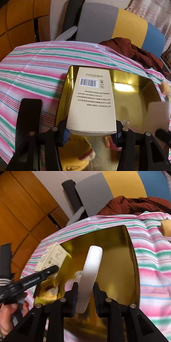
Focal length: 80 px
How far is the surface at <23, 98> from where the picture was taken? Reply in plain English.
That's 171 millimeters.

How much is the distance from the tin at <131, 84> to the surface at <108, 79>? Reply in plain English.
I get 170 millimeters.

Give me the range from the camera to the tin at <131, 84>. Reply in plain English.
Maybe 242 millimeters.

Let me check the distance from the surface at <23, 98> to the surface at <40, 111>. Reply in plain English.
My estimate is 72 millimeters.

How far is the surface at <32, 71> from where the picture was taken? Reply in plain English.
Roughly 242 millimeters.

